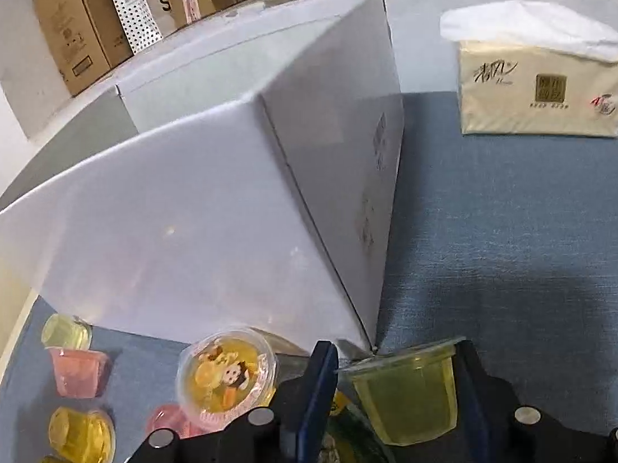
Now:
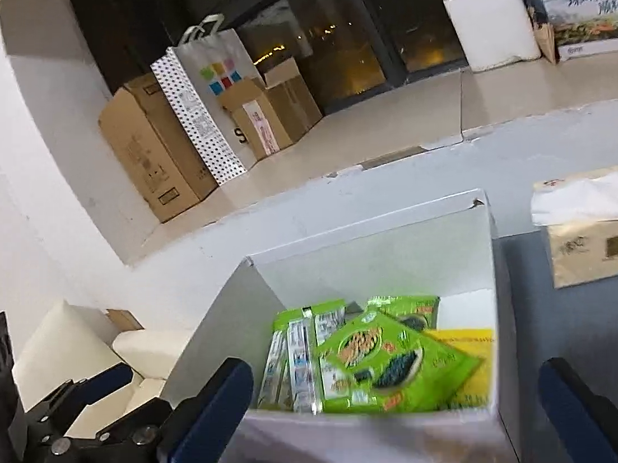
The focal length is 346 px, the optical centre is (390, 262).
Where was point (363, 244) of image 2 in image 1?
[230, 56]
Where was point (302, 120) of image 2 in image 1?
out of view
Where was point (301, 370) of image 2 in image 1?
hidden
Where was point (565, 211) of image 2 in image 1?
[485, 29]
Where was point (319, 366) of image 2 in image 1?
hidden
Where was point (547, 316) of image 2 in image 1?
[447, 158]
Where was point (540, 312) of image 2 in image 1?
[438, 154]
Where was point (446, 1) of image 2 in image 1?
out of view
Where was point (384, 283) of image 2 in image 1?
hidden
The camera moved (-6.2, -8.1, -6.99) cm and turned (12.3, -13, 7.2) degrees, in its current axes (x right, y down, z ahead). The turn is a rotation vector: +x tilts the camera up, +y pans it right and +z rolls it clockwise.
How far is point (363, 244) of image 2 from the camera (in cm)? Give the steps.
In image 1: (230, 56)
Lens distortion: too large to triangulate
Depth ≈ 34.4 cm
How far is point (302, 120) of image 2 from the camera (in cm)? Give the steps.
In image 1: out of view, so can't triangulate
Depth ≈ 83.4 cm
